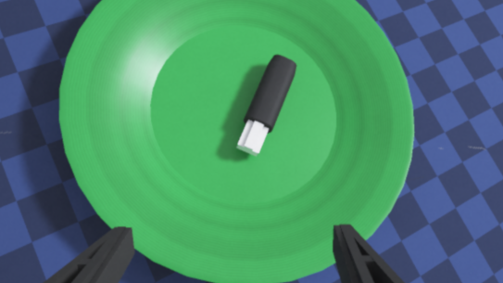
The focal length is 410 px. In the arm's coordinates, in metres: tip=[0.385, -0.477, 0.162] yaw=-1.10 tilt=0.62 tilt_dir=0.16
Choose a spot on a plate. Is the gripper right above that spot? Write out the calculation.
Plate: at (192, 99)
Going straight down, the gripper lands at: (211, 248)
Offset right in the picture ≈ -0.012 m
Offset up in the picture ≈ 0.079 m
Picture right, in the arm's axes = (cos(yaw), sin(yaw)) = (cos(-1.10), sin(-1.10)) = (0.454, -0.891)
Picture up, in the arm's axes = (-sin(yaw), cos(yaw)) = (0.891, 0.454)
Move = offset right × picture right + offset up × picture up = -0.012 × (0.454, -0.891) + 0.079 × (0.891, 0.454) = (0.065, 0.047) m
Goal = tip + move = (0.385, -0.477) + (0.065, 0.047) = (0.450, -0.430) m
Distance to move = √(0.065² + 0.047²) = 0.080 m
Lined up (within 0.02 m)? 0.080 ≥ 0.02, so no
